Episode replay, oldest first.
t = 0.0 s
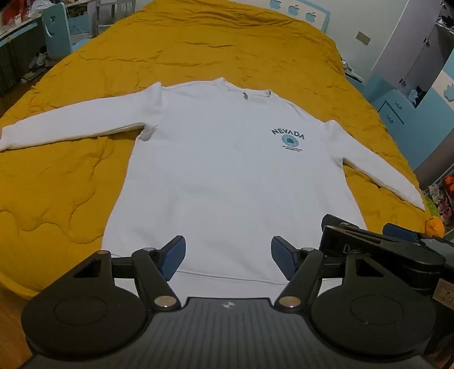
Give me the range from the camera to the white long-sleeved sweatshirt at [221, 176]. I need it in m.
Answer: 0.41
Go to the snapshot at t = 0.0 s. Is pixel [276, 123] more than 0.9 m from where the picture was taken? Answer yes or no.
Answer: No
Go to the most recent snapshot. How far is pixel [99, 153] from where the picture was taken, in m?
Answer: 0.38
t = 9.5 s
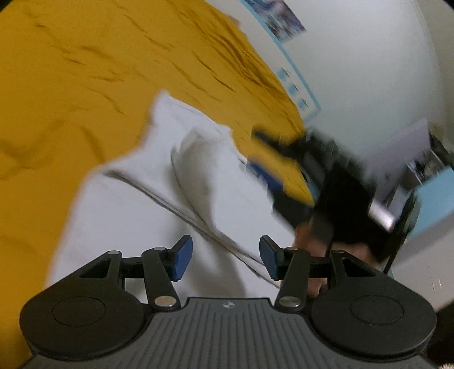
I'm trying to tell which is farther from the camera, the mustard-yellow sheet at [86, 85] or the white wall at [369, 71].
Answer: white wall
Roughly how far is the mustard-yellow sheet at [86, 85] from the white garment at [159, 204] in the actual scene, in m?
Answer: 0.20
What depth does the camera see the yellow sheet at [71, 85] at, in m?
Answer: 0.20
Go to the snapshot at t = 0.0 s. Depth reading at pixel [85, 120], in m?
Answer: 0.42
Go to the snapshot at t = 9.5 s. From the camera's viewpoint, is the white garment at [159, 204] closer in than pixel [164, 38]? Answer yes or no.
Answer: Yes
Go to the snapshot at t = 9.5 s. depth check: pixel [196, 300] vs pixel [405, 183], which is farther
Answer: pixel [405, 183]
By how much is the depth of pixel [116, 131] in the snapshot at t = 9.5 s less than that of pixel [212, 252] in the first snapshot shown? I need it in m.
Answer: 0.06
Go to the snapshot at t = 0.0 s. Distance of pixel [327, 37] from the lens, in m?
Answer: 1.42
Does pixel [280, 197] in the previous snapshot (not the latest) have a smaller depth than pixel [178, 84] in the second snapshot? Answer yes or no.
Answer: Yes
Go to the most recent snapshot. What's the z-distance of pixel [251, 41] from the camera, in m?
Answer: 1.60
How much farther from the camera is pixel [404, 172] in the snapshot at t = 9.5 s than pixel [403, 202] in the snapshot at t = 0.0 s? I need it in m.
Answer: 1.24
